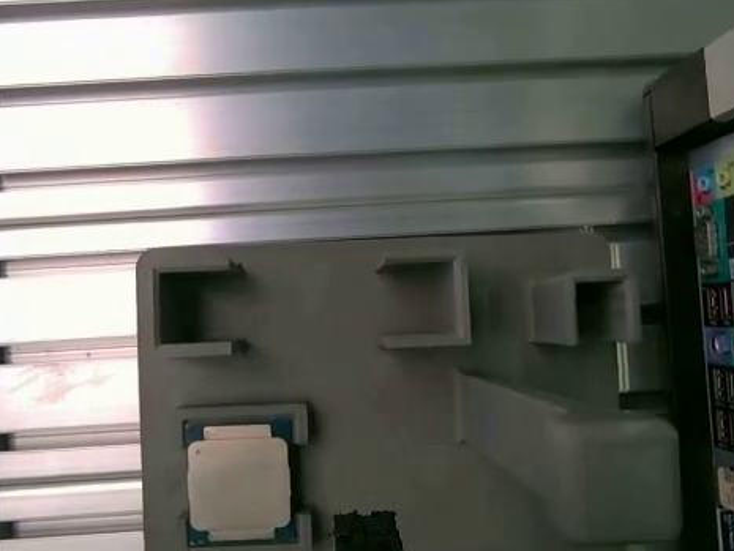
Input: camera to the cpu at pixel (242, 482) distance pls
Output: approx. 0.260 metres
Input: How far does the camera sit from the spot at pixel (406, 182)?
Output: approx. 0.298 metres
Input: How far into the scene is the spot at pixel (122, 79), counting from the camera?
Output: approx. 0.287 metres
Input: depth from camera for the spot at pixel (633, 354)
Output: approx. 0.302 metres
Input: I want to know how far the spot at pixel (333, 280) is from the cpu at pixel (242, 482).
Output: approx. 0.096 metres
